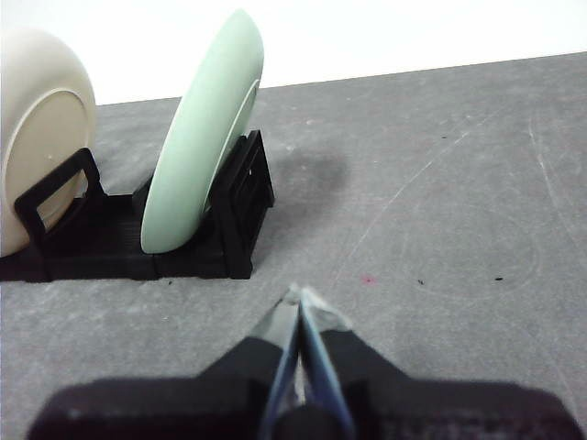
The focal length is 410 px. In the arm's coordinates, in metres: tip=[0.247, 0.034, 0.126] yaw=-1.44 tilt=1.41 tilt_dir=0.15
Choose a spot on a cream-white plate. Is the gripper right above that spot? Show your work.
Cream-white plate: at (41, 128)
Where the gripper would land: below the image
Error right in the image ~ -0.204 m
Error up in the image ~ 0.216 m
Image right, in the arm's axes = (cos(yaw), sin(yaw)) = (cos(-1.44), sin(-1.44)) = (0.130, -0.991)
Image up, in the arm's axes = (-sin(yaw), cos(yaw)) = (0.991, 0.130)
Move = error right * image right + error up * image up = -0.204 * (0.130, -0.991) + 0.216 * (0.991, 0.130) = (0.188, 0.230) m
Goal = tip + move = (0.247, 0.034) + (0.188, 0.230) = (0.435, 0.264) m
Distance to move = sqrt(0.188**2 + 0.230**2) = 0.297 m
Lined up (within 0.02 m)? 0.297 >= 0.02, so no
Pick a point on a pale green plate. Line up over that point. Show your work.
Pale green plate: at (197, 148)
Where the gripper would land: below the image
Error right in the image ~ -0.059 m
Error up in the image ~ 0.128 m
Image right, in the arm's axes = (cos(yaw), sin(yaw)) = (cos(-1.44), sin(-1.44)) = (0.130, -0.991)
Image up, in the arm's axes = (-sin(yaw), cos(yaw)) = (0.991, 0.130)
Move = error right * image right + error up * image up = -0.059 * (0.130, -0.991) + 0.128 * (0.991, 0.130) = (0.119, 0.075) m
Goal = tip + move = (0.247, 0.034) + (0.119, 0.075) = (0.366, 0.109) m
Distance to move = sqrt(0.119**2 + 0.075**2) = 0.141 m
Lined up before the move (within 0.02 m)? 0.141 >= 0.02, so no
